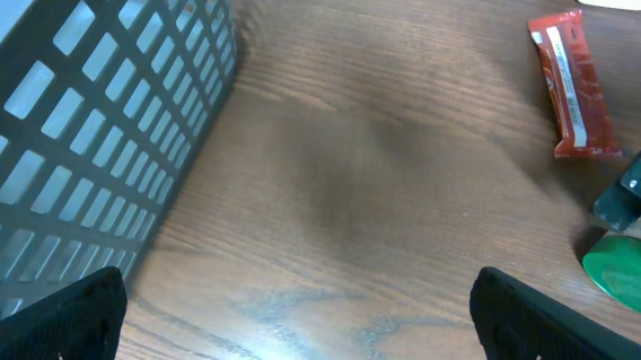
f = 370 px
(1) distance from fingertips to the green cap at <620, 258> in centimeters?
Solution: The separation between the fingertips and the green cap at <620, 258> measures 33cm.
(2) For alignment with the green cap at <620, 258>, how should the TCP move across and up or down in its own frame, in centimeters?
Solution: Aligning the claw with the green cap at <620, 258> in gripper coordinates takes 26cm to the right and 13cm down.
